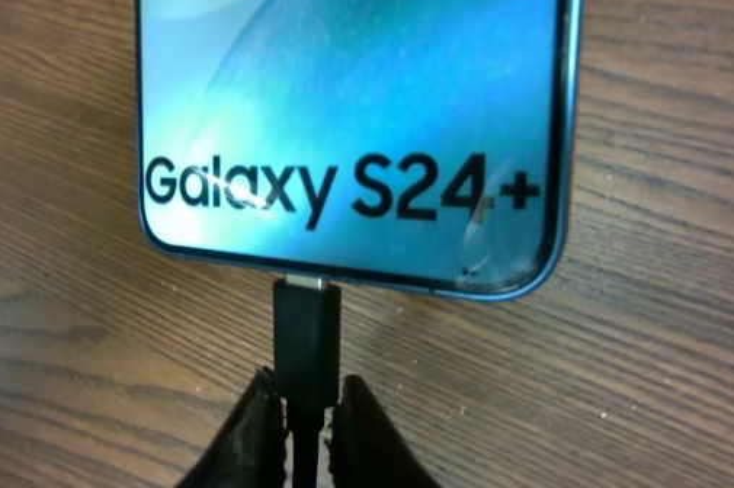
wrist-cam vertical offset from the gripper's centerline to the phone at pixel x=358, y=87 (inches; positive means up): +2.4
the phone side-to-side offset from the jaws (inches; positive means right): +0.2
